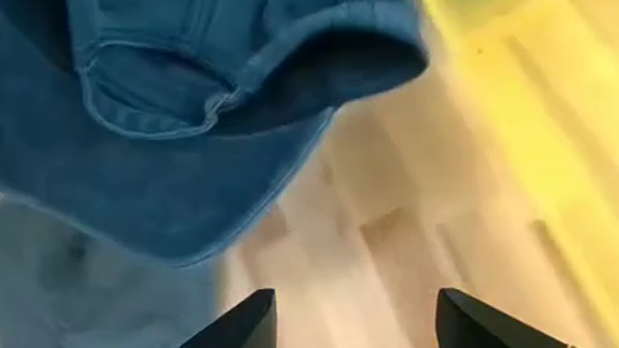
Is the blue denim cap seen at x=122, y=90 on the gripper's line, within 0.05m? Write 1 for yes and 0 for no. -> 0
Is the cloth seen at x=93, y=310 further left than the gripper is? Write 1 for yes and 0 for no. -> 1
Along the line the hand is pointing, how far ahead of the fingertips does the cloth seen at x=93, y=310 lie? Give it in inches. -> 8.5in
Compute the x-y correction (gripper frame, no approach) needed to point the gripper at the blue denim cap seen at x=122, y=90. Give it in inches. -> left: 4.0in and up: 1.5in
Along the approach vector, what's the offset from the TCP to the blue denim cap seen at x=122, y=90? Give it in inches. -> 5.1in
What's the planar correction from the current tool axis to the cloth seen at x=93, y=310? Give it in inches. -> left: 7.1in and down: 5.1in
